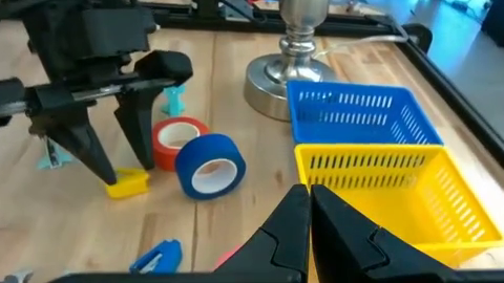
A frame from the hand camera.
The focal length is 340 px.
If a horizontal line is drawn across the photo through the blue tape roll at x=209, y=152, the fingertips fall below it.
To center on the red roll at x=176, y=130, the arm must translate left.
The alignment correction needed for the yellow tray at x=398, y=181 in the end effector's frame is 108 mm to the right and 104 mm down.
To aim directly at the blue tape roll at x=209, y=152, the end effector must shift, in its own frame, down.
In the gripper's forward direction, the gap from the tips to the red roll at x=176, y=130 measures 257 mm.
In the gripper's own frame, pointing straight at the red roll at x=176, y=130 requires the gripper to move down.
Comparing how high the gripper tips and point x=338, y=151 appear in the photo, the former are lower.
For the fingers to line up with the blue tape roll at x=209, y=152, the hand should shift 75 mm to the left.
